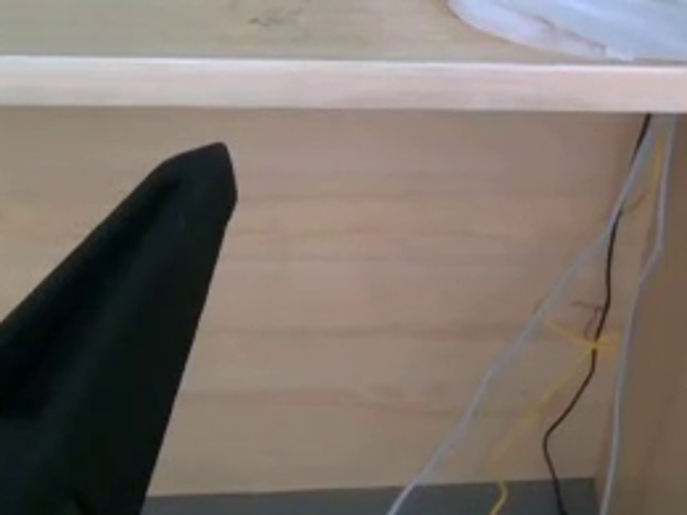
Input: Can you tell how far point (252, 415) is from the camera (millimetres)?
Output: roughly 1073 millimetres
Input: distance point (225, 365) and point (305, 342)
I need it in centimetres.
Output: roughly 9.8 centimetres
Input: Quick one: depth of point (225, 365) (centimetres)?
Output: roughly 101.6 centimetres
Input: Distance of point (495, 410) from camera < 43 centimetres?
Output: no
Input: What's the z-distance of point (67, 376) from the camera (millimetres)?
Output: roughly 91 millimetres
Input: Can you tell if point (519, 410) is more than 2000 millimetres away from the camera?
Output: no
